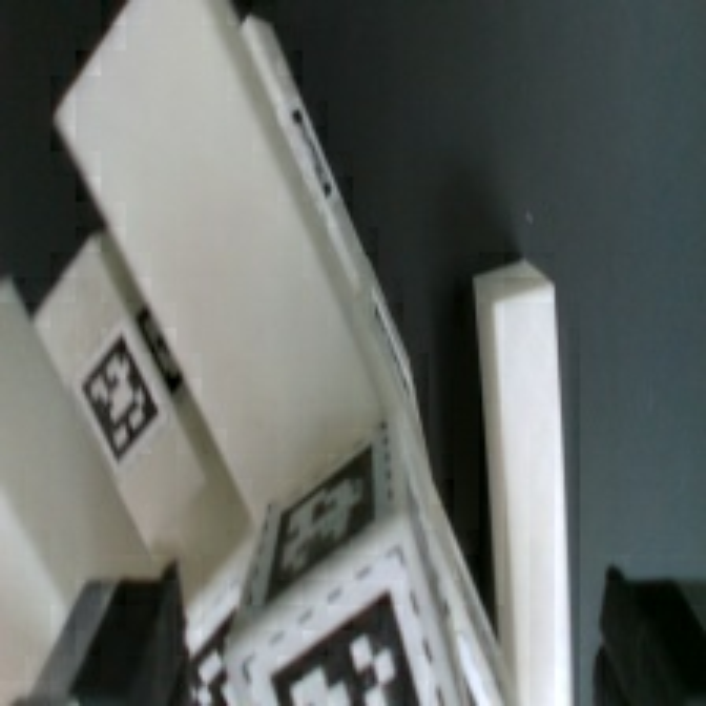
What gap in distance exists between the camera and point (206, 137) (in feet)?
0.308

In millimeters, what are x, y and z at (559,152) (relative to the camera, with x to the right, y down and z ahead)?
(77, -42, 192)

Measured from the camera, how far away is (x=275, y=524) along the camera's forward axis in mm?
96

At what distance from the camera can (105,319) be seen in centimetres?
17.2

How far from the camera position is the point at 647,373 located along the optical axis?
0.204 meters

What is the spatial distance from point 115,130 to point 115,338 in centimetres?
9.1

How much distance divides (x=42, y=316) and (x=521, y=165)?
0.176 metres

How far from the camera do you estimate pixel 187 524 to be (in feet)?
0.593

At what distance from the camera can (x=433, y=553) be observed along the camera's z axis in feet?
0.342

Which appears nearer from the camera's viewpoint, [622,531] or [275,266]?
[275,266]

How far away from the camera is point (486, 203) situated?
0.194 metres

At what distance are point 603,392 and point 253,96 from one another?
16.7cm

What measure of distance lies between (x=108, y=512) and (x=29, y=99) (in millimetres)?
113

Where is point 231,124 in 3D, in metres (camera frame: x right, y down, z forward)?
(-0.024, -0.024, 0.094)

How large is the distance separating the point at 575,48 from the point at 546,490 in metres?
0.093

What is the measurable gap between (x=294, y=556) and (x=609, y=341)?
0.165 metres

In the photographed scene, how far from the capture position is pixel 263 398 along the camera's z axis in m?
0.101

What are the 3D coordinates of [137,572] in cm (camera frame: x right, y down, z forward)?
(-5.9, 3.4, 13.3)

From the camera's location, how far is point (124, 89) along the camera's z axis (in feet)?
0.304

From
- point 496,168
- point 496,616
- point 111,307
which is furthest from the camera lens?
point 496,616

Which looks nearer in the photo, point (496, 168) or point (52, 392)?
point (52, 392)

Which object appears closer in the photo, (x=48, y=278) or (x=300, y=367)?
(x=300, y=367)

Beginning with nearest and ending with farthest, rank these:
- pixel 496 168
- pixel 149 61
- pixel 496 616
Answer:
pixel 149 61 → pixel 496 168 → pixel 496 616
